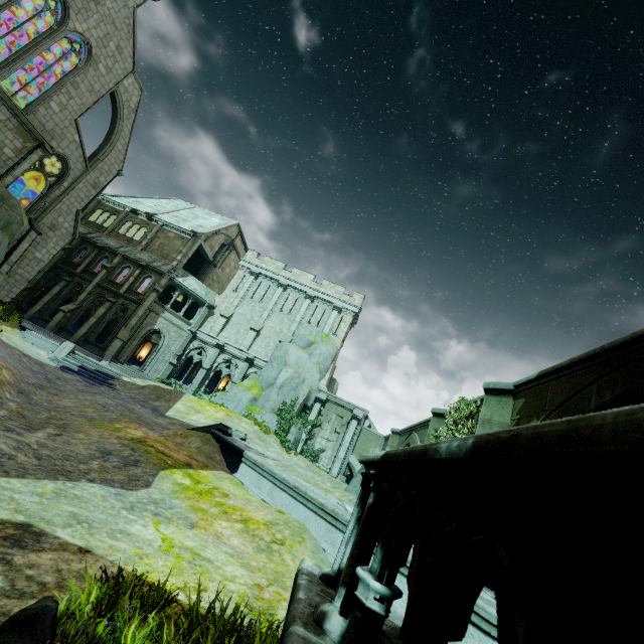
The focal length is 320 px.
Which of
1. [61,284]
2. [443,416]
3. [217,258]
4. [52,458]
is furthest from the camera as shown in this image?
[217,258]

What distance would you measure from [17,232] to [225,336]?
16.5 metres

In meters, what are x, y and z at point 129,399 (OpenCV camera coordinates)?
(-10.98, 4.44, 18.34)

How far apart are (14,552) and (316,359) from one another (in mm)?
26545

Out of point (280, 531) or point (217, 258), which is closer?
point (280, 531)

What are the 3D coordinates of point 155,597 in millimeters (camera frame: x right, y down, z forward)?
(-1548, 2557, 2992)

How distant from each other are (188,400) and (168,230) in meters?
20.4

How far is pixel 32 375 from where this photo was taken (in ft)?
45.0

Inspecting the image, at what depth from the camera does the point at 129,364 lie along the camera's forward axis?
27984 millimetres

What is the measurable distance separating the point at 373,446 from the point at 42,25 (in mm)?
41340

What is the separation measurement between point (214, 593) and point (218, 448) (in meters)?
8.55

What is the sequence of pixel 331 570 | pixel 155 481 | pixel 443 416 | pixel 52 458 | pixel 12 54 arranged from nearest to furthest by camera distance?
pixel 331 570 < pixel 52 458 < pixel 155 481 < pixel 443 416 < pixel 12 54

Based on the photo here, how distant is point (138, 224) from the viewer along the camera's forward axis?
34062 millimetres

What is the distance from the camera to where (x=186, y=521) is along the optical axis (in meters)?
5.82

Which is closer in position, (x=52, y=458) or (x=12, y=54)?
(x=52, y=458)

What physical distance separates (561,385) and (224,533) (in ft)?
25.5

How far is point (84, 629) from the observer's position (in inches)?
94.0

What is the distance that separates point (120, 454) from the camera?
26.1ft

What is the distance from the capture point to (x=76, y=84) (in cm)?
2208

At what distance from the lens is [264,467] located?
31.2 ft

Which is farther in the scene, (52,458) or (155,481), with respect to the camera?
(155,481)

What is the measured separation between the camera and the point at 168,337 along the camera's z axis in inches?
1184

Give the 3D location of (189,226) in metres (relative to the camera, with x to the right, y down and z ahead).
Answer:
(-14.06, -10.11, 34.22)
